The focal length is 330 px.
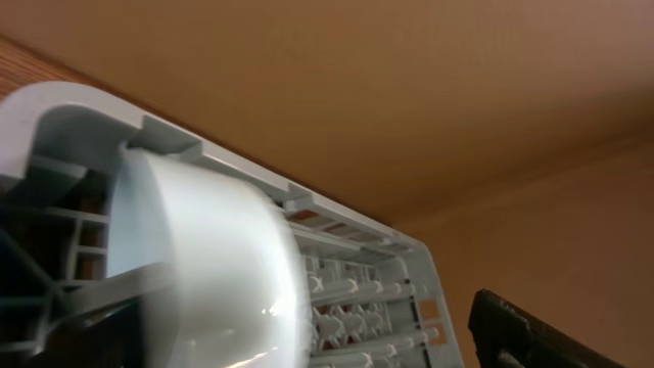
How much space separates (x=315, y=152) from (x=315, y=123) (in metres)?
0.06

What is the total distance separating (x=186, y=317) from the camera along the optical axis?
9.4cm

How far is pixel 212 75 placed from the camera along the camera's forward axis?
244 mm

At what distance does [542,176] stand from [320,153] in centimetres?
43.4

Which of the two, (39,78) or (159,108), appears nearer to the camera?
(39,78)

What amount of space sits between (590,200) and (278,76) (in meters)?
0.57

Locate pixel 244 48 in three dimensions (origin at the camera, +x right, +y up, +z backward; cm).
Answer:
(-5.5, 9.3, -22.8)

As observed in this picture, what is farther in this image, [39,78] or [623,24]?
[623,24]

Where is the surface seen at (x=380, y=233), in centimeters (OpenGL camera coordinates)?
(5.9, -5.2, -34.6)

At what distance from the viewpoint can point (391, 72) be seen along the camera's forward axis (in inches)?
11.03

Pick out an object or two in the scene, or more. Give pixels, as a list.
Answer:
- pale bowl (204,267)

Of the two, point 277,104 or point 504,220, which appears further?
point 504,220

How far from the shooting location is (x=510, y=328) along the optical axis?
0.247ft

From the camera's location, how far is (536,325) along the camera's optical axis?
7.0 cm

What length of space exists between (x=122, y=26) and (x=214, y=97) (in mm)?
82

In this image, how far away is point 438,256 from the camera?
65.8 cm

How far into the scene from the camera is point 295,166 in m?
0.40

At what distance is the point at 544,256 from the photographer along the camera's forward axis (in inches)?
22.30
